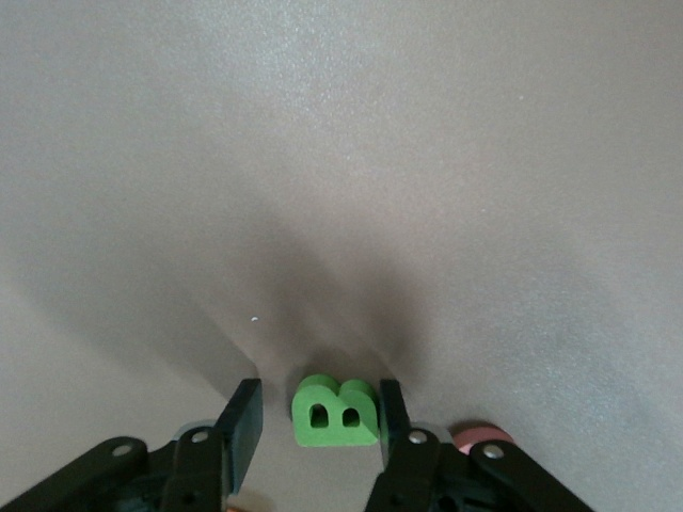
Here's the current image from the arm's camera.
Question: What depth does the camera see the spot at (470,414) at? A rough figure will do. Reply in plain English.
Answer: Close to 155 mm.

Question: What depth does the camera see the spot at (319,442) at? A rough figure will do. Reply in plain English.
Answer: Close to 153 mm.

Question: What depth does the camera see the spot at (107,257) at? A rough figure will do. Reply in plain English.
Answer: Close to 154 mm.

Question: What depth does the camera see the spot at (236,361) at? A rough figure will do. Reply in plain English.
Answer: Close to 158 mm.

Question: What depth does the camera see the spot at (144,228) at? A rough figure will do. Reply in plain English.
Answer: Close to 151 mm.

Question: What depth does the camera see the spot at (401,174) at? A rough figure will do. Reply in plain English.
Answer: Close to 140 mm.

Question: From the camera, how far is the spot at (561,142)? A rough figure will do. Reply in plain English.
Answer: Estimated at 134 mm.

